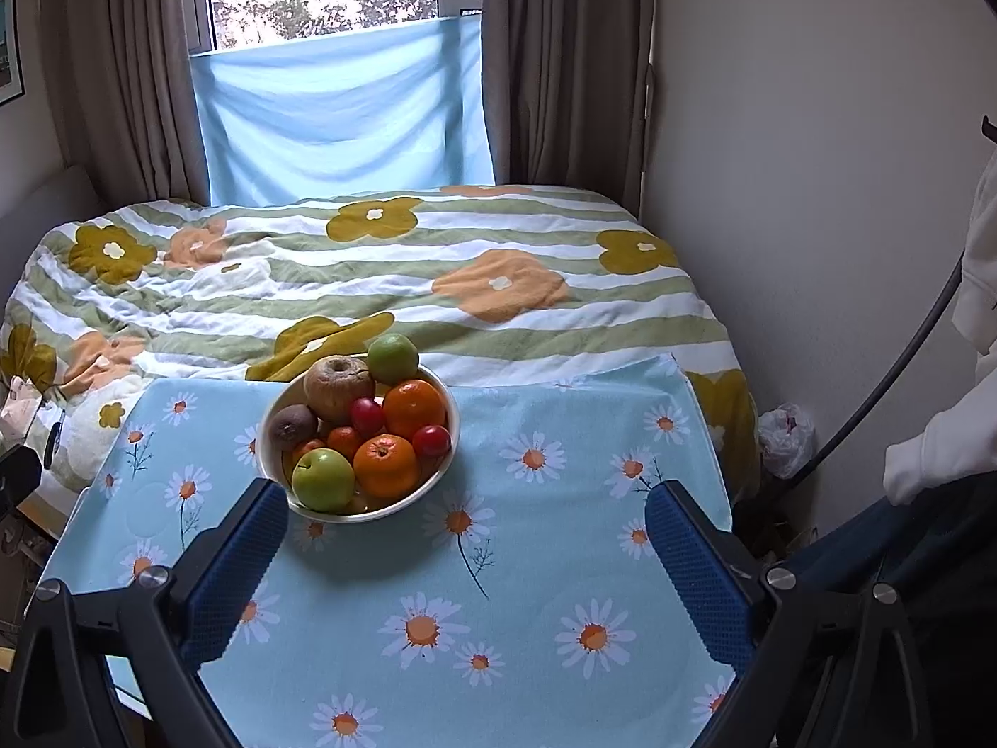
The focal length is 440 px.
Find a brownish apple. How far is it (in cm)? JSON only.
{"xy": [340, 386], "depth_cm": 39.7}
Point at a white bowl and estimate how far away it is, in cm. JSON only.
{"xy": [436, 478], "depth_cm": 36.0}
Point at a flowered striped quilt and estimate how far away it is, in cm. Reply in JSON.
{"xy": [356, 275], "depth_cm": 99.2}
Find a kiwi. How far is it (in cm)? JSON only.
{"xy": [292, 426], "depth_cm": 37.7}
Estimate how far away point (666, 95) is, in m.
1.073
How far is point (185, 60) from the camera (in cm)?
102.8
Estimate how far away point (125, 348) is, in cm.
83.6
